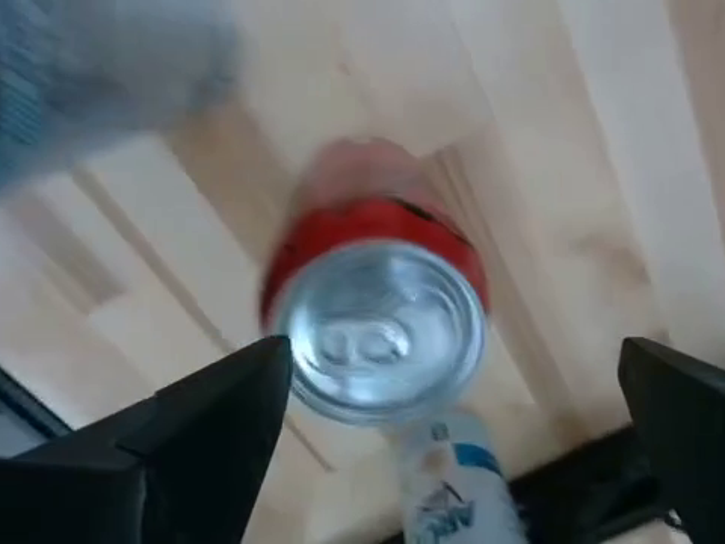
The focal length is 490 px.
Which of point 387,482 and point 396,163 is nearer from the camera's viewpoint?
point 396,163

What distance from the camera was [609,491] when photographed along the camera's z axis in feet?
0.955

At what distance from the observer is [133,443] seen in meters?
0.064

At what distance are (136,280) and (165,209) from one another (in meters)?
0.041

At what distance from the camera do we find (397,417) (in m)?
0.136

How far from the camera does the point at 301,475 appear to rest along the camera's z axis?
1.010 ft

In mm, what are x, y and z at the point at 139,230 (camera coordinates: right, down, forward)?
(-103, -19, 239)

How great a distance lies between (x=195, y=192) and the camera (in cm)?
23.2

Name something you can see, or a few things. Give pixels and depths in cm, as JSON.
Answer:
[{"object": "red soda can", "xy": [375, 324], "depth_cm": 12.2}]

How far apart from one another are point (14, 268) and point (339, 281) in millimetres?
203

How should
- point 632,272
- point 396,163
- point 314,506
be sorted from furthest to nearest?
point 314,506 > point 632,272 > point 396,163

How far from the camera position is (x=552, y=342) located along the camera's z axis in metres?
0.270

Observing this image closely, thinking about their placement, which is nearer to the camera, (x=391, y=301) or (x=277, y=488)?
(x=391, y=301)

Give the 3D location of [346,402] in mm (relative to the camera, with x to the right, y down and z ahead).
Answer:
(-4, 35, 132)

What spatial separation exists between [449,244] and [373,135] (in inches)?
4.54

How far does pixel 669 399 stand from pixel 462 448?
0.185 m

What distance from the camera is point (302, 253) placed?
12.1cm

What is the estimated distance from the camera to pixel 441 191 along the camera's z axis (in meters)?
0.233
